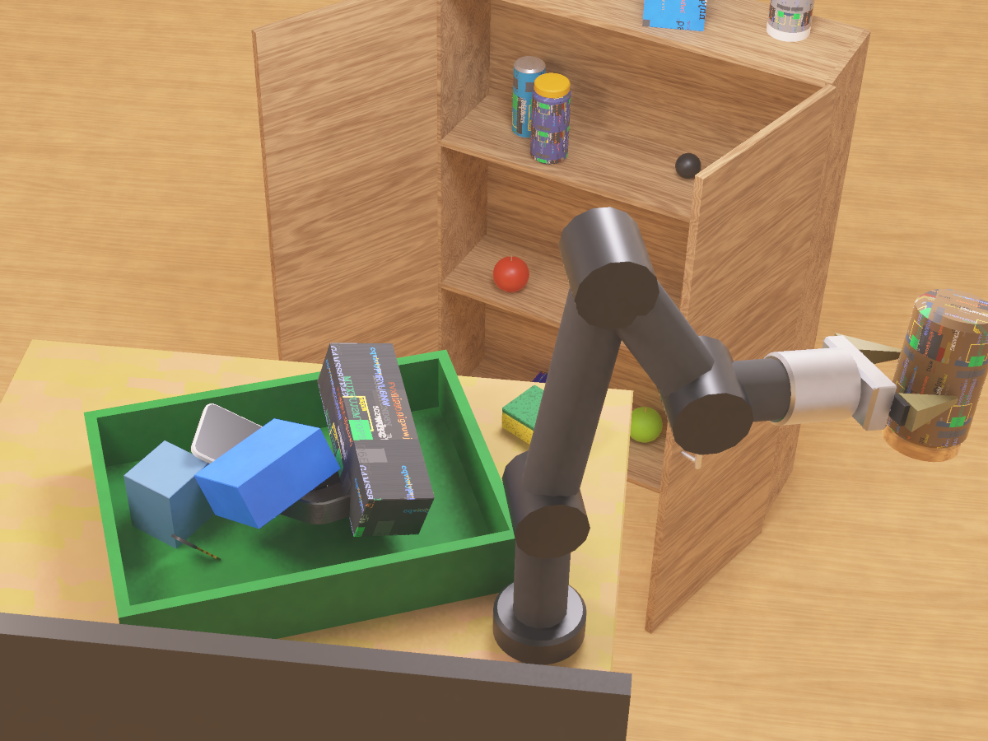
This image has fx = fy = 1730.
Quick check: how far is the block at pixel (167, 494) from the box at pixel (267, 473)? Use meters.
Answer: 0.12 m
Quick check: how far is the jar at pixel (942, 369) from pixel (26, 137)? Use meters.
Answer: 2.97 m
Quick check: how far is pixel (277, 491) from pixel (808, 392)? Use meters.
Answer: 0.54 m
